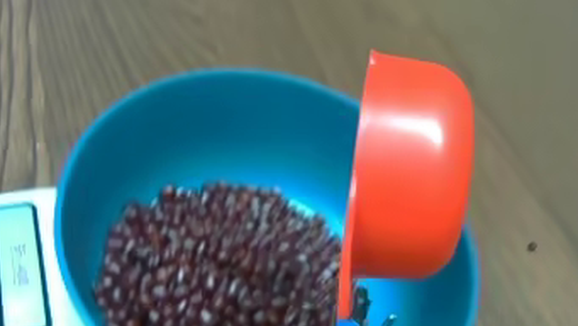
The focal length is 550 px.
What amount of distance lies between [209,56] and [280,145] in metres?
0.166

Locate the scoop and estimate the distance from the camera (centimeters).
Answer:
(407, 168), 12.5 centimeters

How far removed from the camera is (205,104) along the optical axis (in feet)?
0.888

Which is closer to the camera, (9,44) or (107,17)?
(9,44)

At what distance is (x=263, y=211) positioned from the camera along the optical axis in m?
0.294

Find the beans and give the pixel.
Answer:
(214,287)

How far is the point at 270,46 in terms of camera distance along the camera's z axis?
0.471 meters

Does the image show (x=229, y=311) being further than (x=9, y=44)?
No

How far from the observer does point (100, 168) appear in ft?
0.766

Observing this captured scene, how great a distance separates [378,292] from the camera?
0.914ft

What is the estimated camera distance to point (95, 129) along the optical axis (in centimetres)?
22.2

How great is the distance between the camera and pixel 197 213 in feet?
0.910

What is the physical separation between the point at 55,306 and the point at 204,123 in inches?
4.15

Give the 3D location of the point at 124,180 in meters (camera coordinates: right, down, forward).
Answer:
(-0.072, 0.008, 0.255)

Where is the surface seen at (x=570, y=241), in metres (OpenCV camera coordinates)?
(0.232, 0.065, 0.427)

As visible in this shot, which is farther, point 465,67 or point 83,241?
point 465,67

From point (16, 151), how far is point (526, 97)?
1.296ft

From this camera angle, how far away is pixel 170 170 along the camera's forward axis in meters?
0.280

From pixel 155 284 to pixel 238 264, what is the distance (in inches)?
1.59
